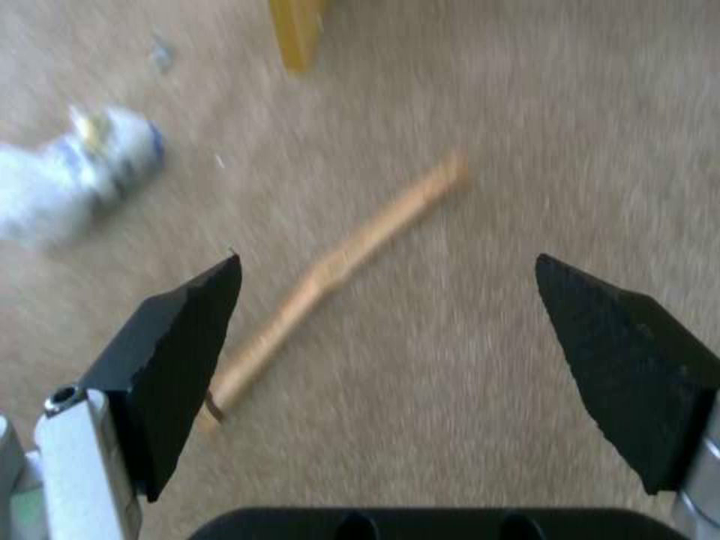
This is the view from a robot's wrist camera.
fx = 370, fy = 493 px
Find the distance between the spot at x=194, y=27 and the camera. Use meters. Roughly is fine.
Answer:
It's about 0.42 m away.
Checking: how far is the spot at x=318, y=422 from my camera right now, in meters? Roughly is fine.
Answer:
0.24 m.
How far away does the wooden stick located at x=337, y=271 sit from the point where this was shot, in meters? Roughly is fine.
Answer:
Roughly 0.28 m from the viewpoint.
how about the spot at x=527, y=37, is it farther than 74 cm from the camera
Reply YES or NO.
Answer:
NO
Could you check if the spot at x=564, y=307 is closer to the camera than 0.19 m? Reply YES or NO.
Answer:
YES
